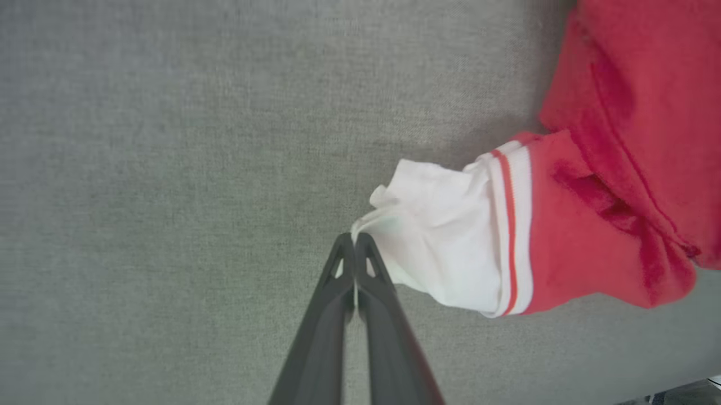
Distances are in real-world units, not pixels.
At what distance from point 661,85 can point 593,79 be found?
2.4cm

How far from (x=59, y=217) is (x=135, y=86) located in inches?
2.92

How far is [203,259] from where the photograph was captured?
137mm

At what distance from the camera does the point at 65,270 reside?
0.430 feet

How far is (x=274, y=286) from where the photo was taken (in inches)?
5.65

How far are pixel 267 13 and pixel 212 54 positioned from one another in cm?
3.3

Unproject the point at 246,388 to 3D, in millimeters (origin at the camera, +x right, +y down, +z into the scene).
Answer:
(-64, 113, 155)

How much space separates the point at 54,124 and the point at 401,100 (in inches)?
6.54

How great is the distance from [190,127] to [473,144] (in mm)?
142

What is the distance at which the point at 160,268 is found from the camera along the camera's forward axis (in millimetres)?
135

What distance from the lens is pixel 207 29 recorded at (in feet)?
0.416

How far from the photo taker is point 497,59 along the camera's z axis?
14.4 cm

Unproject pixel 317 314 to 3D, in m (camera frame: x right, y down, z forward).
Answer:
(-0.010, 0.028, 0.065)

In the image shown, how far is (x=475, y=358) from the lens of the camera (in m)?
0.178

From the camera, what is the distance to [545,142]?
0.399ft

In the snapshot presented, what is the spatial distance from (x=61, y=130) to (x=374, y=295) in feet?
0.536

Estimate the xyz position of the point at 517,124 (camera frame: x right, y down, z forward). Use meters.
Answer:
(0.087, -0.038, 0.149)

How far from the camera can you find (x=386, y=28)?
0.446 feet
